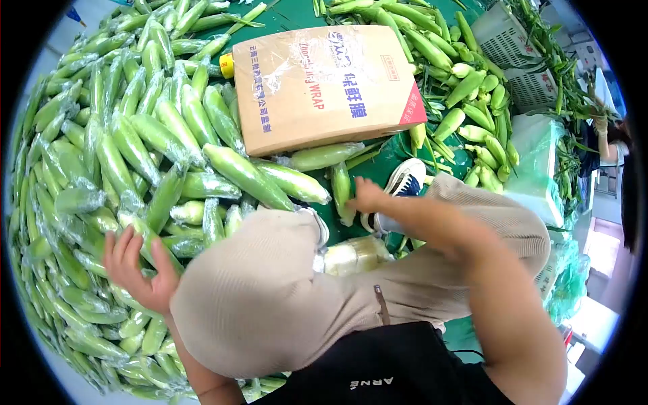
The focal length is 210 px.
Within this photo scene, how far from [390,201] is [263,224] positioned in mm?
253

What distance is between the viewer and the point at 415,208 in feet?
1.14

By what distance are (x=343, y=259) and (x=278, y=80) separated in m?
0.47

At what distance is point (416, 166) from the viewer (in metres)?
0.59

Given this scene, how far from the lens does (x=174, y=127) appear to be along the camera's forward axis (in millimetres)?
360

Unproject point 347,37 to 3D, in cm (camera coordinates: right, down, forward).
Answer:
(6.3, -40.7, 38.9)

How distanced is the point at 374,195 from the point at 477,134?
58.8cm

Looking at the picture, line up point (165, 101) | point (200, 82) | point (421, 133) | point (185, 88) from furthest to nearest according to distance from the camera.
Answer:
point (421, 133)
point (200, 82)
point (185, 88)
point (165, 101)

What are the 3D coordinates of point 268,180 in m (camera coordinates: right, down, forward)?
(-0.115, -0.047, 0.434)

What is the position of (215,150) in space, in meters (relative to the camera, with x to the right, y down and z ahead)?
(-0.223, -0.109, 0.387)

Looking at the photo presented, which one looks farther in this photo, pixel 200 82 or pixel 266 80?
pixel 200 82

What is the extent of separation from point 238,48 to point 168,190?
1.188ft

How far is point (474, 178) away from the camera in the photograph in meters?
0.63

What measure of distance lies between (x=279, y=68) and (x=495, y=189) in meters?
0.92

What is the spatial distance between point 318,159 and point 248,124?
20.5cm

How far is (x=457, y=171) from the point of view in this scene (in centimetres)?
68.7

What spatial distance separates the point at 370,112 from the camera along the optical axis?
1.383 ft

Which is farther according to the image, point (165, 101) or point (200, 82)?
point (200, 82)

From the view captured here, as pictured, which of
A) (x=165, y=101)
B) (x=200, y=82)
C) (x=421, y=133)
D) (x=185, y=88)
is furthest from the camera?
(x=421, y=133)

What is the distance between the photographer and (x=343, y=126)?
0.42 meters

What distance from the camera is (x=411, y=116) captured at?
429 millimetres

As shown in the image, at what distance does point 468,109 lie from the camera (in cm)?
57.7
